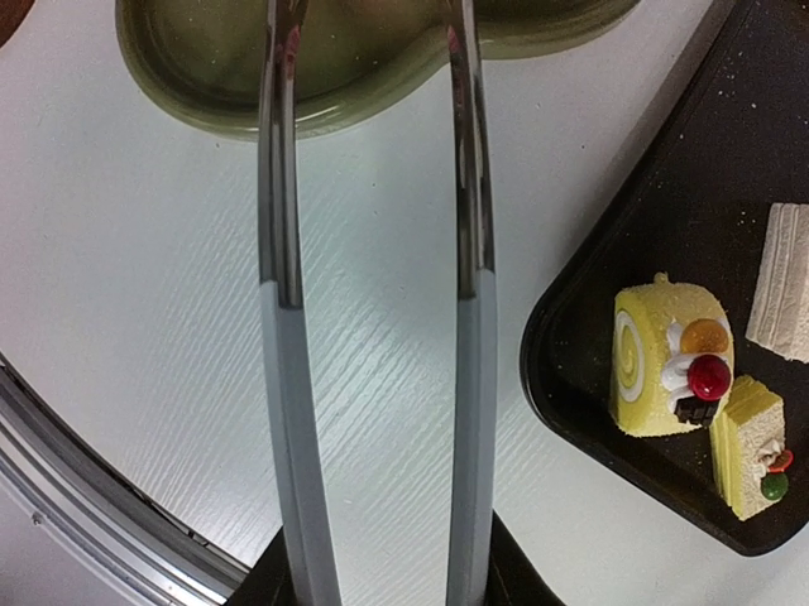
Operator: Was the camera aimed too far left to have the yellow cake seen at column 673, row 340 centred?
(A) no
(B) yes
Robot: B
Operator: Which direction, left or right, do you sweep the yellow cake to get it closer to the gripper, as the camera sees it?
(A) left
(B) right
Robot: A
